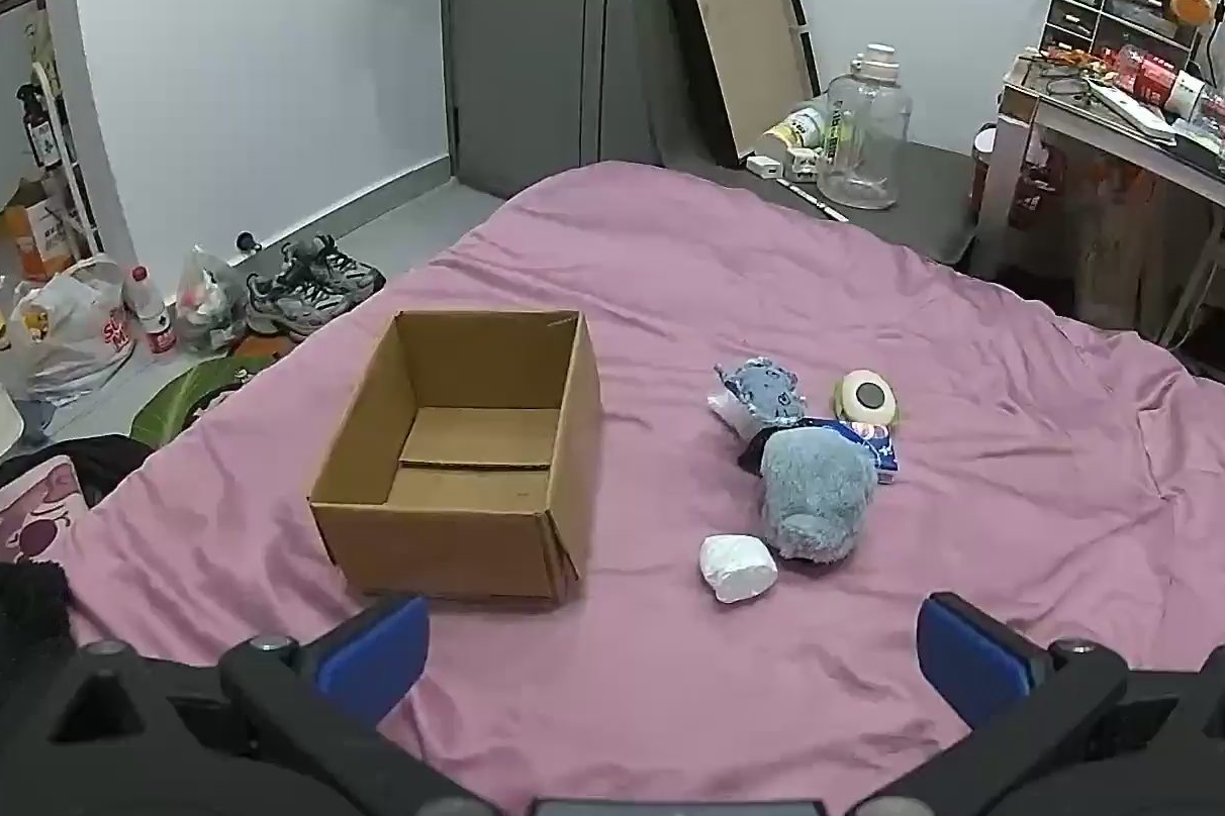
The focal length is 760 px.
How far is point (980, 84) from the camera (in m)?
1.13
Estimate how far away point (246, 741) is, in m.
0.08
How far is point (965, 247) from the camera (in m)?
0.96
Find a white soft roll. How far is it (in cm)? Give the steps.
Position in the image: (737, 567)
Edge pixels: (698, 570), (777, 570)
Size in the image = 777 − 698 = 79 px
Real size ≈ 5.0 cm
Distance = focal length × real size ÷ size in the image = 760 × 5.0 ÷ 79 = 48.1 cm
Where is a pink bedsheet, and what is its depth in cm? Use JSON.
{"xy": [987, 452], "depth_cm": 60.4}
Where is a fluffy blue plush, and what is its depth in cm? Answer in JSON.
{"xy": [816, 493], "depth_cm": 47.5}
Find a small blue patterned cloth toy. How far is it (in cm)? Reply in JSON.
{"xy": [760, 392], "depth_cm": 53.7}
